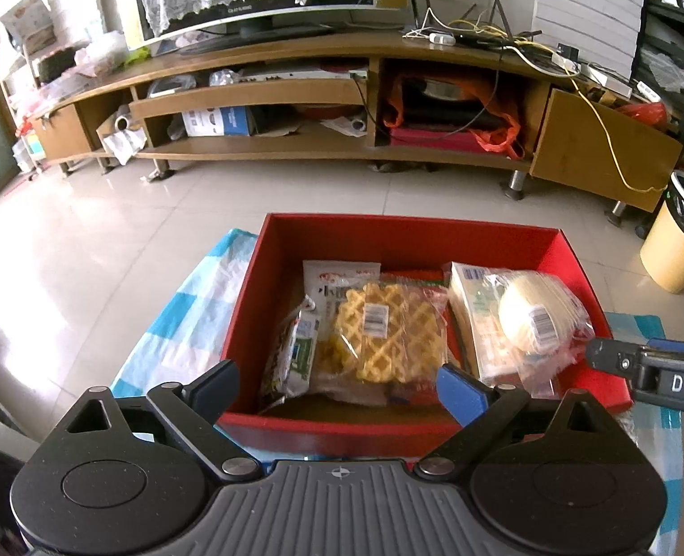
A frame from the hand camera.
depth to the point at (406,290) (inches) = 9.9
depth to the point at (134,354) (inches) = 10.7
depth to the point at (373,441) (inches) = 6.7
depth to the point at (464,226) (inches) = 11.0
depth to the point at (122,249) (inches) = 30.9
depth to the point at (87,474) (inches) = 1.7
